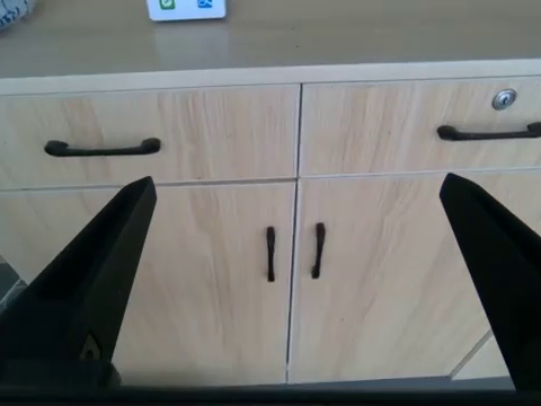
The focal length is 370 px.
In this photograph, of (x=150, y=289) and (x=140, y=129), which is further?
(x=150, y=289)

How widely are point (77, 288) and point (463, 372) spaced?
123.0cm

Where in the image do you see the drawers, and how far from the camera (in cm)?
[107,147], 43.6 cm

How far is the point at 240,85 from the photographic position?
0.387 m

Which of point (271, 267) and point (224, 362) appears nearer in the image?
point (271, 267)

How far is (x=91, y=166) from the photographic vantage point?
457 mm

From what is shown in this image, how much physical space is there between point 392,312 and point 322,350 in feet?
0.768

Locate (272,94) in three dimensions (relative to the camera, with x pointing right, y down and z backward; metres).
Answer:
(0.002, -0.116, -0.395)

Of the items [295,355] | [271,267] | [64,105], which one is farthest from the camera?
[295,355]

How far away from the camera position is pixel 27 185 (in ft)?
1.575

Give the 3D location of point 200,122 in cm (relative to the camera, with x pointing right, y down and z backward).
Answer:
(-7.9, -9.0, -41.6)

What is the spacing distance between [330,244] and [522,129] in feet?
1.007

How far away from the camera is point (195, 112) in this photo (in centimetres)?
40.7

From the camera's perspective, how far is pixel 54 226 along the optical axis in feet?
1.784

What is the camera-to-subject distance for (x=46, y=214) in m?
0.523

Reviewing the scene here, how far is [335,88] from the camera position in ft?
1.297

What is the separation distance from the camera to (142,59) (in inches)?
15.58

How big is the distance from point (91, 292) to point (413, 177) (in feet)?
1.608
